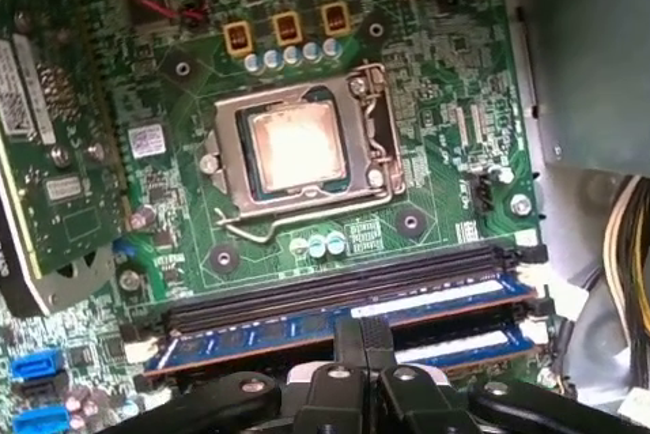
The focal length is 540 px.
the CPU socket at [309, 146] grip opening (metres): 0.051
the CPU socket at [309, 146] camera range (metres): 0.204
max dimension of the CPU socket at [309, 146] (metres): 0.073
